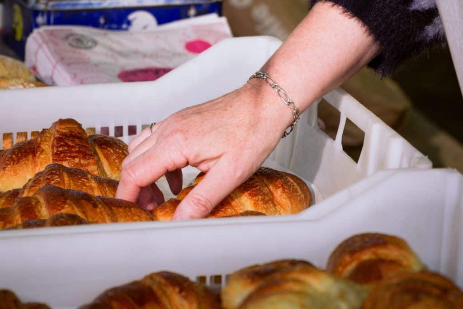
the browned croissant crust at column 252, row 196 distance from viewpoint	31.0 inches
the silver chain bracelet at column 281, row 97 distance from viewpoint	29.6 inches
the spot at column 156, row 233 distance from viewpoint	23.6 inches
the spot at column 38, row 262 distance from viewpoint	23.1 inches
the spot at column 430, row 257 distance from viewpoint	25.1 inches
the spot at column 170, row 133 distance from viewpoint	28.7 inches
